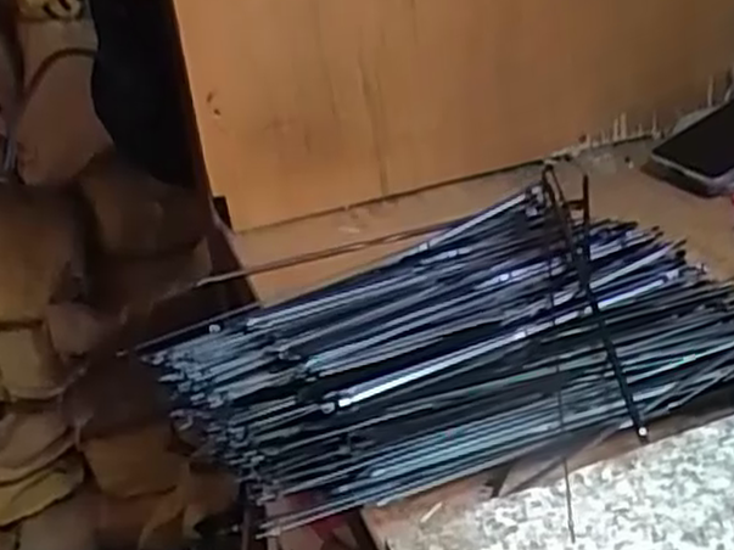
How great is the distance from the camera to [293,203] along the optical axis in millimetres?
755

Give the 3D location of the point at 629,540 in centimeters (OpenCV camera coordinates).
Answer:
(11.9, 12.0, 40.3)

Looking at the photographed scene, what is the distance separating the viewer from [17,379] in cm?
123.8

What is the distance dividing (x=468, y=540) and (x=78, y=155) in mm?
720

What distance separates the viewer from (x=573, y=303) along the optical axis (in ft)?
1.729

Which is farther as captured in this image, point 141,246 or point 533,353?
point 141,246

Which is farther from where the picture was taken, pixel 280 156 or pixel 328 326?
pixel 280 156

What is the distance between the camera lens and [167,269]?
1222 millimetres

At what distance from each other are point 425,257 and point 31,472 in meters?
1.033

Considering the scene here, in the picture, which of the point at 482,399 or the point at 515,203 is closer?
the point at 482,399

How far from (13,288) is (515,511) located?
0.910m

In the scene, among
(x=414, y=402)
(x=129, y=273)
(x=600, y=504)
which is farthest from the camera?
(x=129, y=273)

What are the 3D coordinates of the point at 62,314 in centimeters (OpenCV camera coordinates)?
(-38.9, 5.1, 118.7)

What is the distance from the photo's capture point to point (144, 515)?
1399 millimetres

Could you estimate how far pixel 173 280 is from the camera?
1.218 meters

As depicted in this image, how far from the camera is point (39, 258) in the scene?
1.175 metres

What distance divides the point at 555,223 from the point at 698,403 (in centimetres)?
17.5

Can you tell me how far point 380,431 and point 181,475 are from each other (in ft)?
3.416

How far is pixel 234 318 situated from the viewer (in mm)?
544

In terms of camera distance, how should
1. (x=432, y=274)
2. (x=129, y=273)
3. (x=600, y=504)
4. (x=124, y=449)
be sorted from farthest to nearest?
1. (x=124, y=449)
2. (x=129, y=273)
3. (x=432, y=274)
4. (x=600, y=504)

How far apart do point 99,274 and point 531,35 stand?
68.8 centimetres

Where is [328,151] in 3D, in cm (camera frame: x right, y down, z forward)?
(-3.2, -10.1, 75.1)

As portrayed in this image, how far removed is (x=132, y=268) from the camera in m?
1.212
